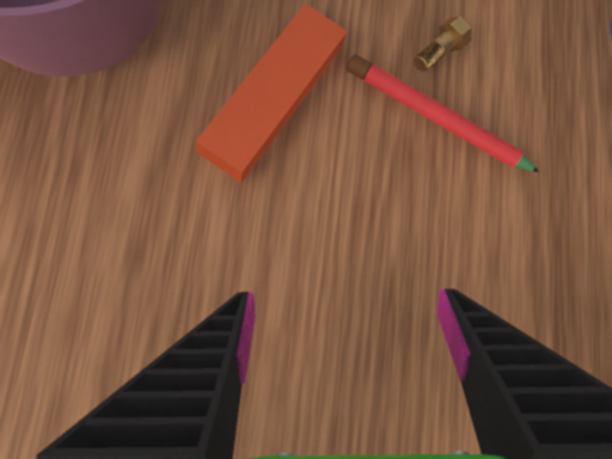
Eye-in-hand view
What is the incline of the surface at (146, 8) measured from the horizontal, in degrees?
Around 79°
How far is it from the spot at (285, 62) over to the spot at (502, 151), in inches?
Around 4.9 inches
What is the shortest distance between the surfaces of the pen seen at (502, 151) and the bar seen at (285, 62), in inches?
Around 0.3 inches
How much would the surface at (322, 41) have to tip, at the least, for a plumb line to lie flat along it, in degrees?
Around 90°
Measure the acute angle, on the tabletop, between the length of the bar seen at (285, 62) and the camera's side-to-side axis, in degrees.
Around 57°
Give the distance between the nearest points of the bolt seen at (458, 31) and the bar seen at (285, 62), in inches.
Around 1.6 inches
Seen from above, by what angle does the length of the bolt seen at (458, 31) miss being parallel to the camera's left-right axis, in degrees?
Around 44°
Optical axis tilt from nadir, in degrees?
Around 15°
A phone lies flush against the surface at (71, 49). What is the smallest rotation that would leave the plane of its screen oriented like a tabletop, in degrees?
Around 79°
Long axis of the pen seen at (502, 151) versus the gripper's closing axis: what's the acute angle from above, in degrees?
Around 30°
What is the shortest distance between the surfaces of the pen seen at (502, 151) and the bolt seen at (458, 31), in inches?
Around 0.5 inches
